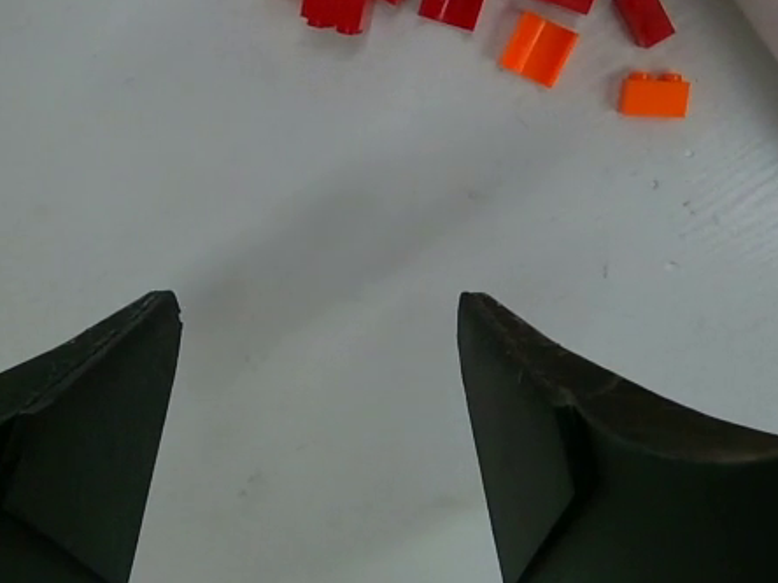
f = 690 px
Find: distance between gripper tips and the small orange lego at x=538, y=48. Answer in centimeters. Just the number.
9.6

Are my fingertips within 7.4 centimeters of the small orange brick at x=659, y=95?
No.

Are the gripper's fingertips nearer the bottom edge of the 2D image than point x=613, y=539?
No.

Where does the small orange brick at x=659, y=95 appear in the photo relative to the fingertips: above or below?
Above.

